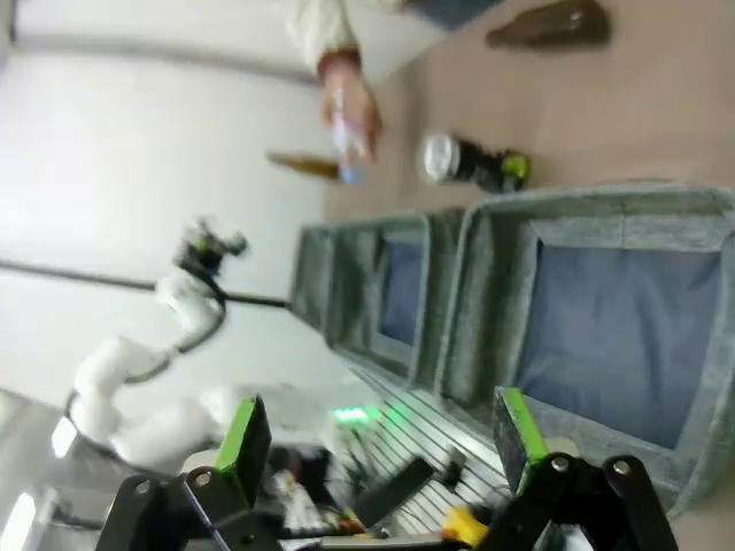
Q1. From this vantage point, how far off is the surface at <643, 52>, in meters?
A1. 0.298

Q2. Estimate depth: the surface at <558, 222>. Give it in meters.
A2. 0.386

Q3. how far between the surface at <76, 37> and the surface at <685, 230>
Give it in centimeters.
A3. 188.7

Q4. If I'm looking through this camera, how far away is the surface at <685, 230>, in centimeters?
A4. 26.1

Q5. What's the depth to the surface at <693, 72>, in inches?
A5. 9.9

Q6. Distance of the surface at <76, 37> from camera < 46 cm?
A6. no

